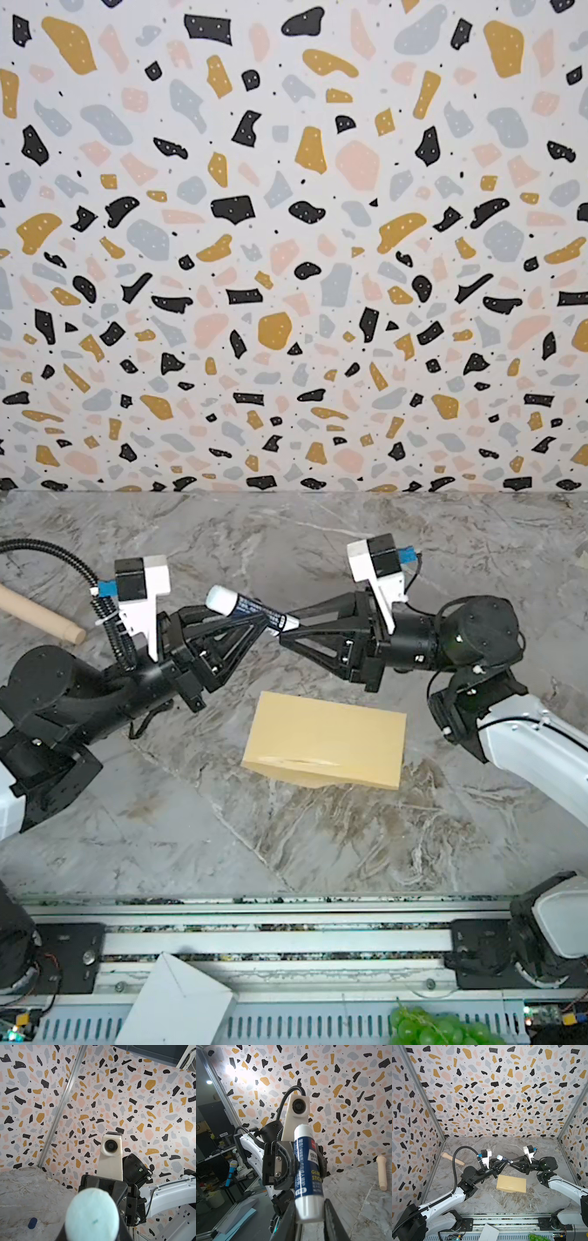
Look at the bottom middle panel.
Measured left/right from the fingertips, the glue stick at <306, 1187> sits 0.2 cm left.
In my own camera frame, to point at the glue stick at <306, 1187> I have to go up.
